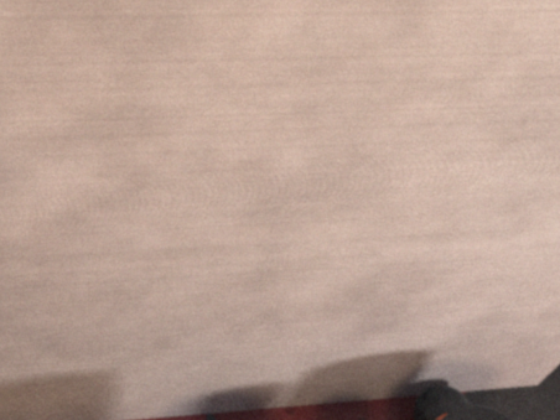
### i need the depth for the point at (311,335)
No need to be exact.
About 85 cm

### Can you tell how far the point at (151,402) is from the camera? No need to be exact.
About 90 cm

### Can you tell me which is farther away, the point at (525,382) or the point at (299,348)?
The point at (525,382)

### Along the viewing direction, how far away is the point at (61,352)? No need to be exact.
About 80 cm

### At what distance from the camera does the point at (149,34) appear? No need to be exact.
About 53 cm

### What distance is the point at (177,397) from the camera at? No need to be exact.
About 91 cm

